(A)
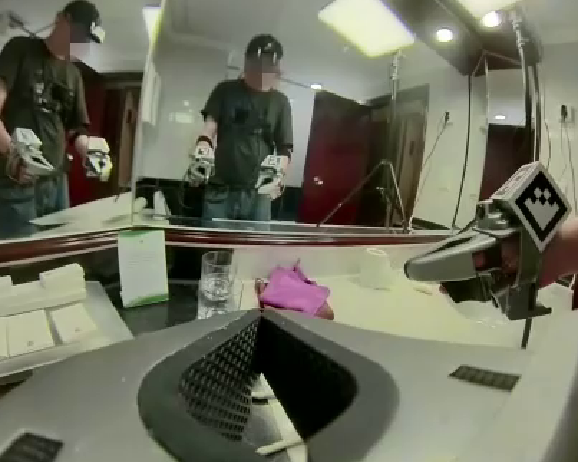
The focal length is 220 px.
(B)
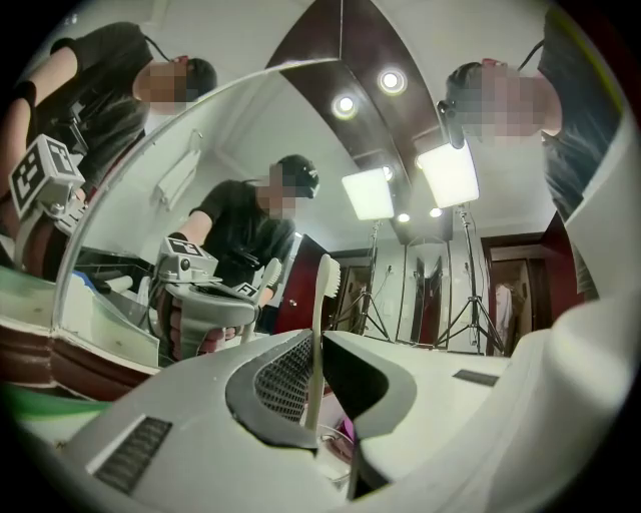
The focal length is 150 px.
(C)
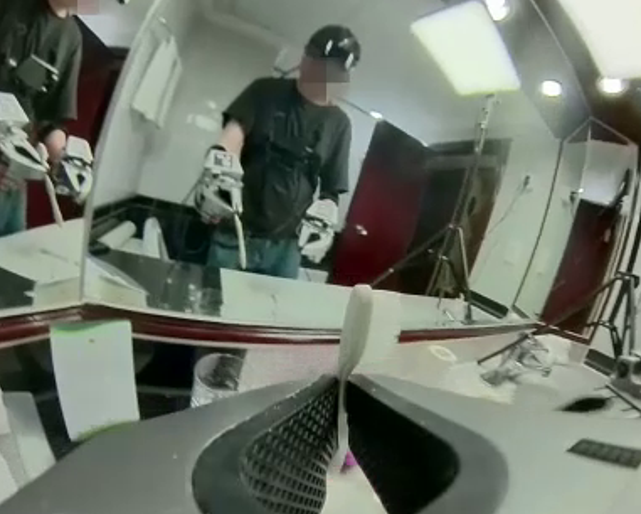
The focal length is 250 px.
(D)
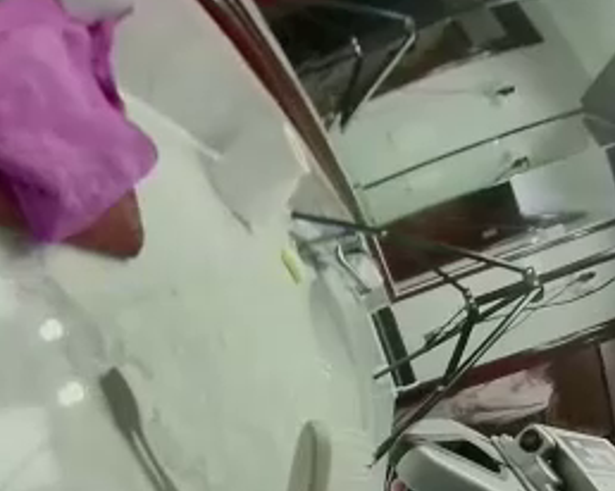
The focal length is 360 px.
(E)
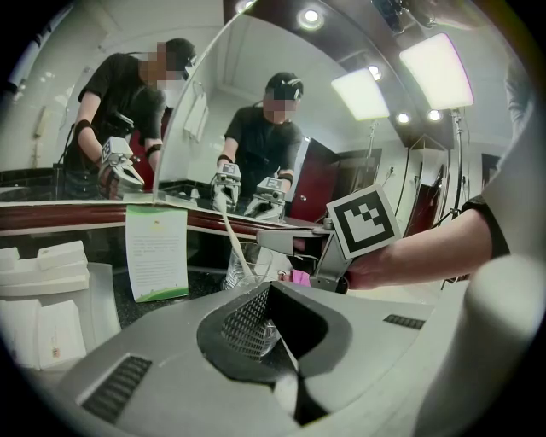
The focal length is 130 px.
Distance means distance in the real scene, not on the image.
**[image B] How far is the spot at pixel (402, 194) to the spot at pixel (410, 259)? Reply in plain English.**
The distance from the spot at pixel (402, 194) to the spot at pixel (410, 259) is 0.83 m.

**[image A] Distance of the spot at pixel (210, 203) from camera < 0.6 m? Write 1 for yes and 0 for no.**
0

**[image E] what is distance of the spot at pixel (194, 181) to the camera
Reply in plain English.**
Seen from the camera, the spot at pixel (194, 181) lies at a depth of 1.38 m.

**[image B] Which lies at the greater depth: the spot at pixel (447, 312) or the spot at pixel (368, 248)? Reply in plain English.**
When the spot at pixel (447, 312) and the spot at pixel (368, 248) are compared by camera distance, the farther is the spot at pixel (368, 248).

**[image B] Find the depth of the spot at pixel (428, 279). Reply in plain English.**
Relative to the camera, the spot at pixel (428, 279) sits at a depth of 1.39 m.

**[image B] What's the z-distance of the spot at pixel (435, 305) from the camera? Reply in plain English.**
Seen from the camera, the spot at pixel (435, 305) lies at a depth of 1.24 m.

